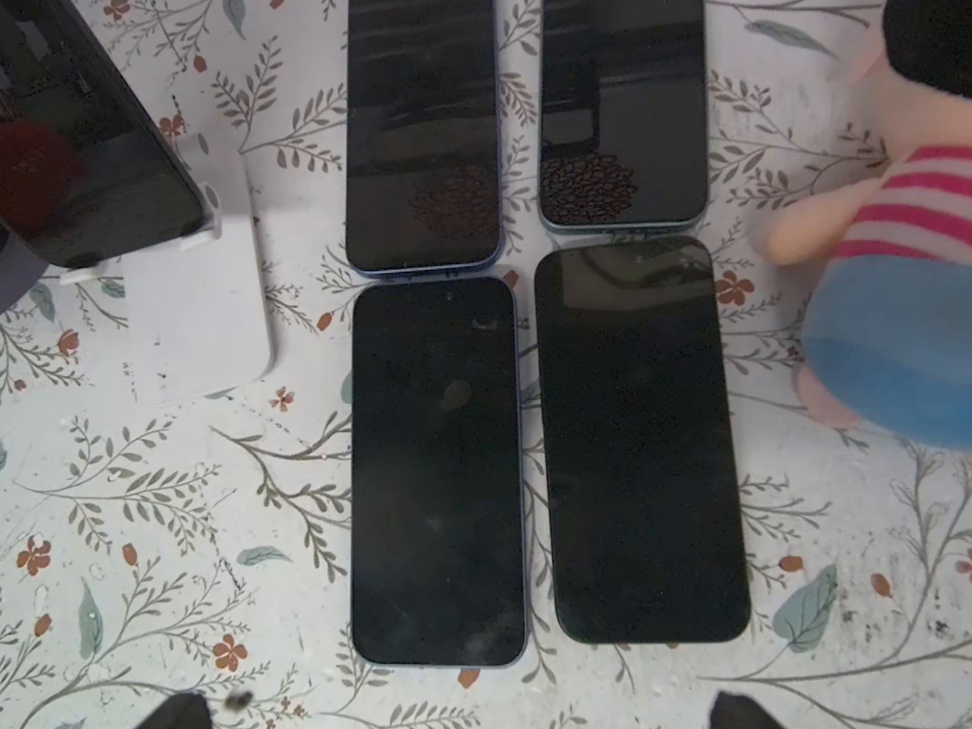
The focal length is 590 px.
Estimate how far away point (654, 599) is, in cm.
22.1
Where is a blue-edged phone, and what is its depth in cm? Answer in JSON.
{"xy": [424, 215], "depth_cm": 26.3}
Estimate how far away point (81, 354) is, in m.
0.283
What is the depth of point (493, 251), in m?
0.255
